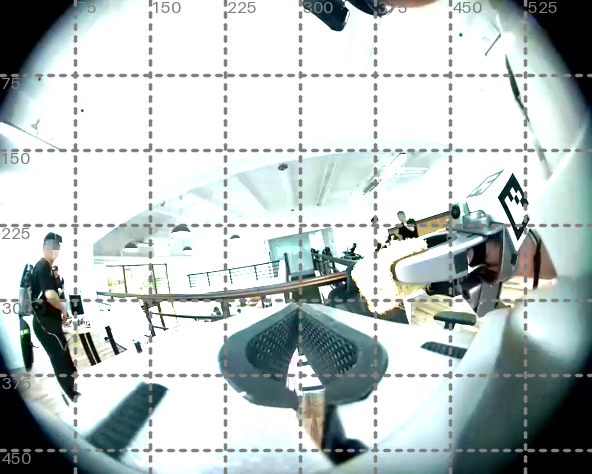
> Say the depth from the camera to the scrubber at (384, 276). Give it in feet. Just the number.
0.4
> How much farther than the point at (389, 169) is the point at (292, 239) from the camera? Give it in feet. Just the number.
11.8
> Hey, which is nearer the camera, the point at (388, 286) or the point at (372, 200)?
point at (388, 286)
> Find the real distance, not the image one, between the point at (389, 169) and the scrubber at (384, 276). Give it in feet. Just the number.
14.5
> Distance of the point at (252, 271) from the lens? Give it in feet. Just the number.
21.2
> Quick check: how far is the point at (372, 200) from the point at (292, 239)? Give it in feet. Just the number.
15.3
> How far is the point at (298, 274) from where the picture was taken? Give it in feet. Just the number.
21.6
